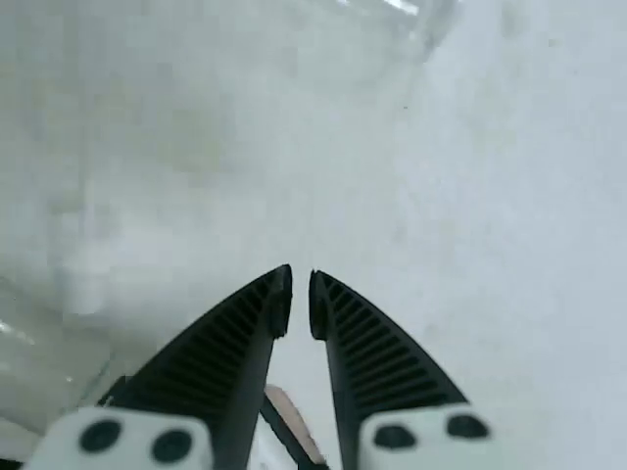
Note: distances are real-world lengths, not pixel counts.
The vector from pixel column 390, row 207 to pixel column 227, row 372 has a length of 101 millimetres.
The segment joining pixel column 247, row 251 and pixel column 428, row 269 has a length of 75 millimetres.
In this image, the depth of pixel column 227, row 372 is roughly 93 millimetres.
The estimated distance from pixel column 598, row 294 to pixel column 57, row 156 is 224 millimetres.
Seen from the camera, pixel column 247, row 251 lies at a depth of 177 millimetres.
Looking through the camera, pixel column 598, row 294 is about 190 millimetres away.
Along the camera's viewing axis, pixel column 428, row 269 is 182 millimetres out.
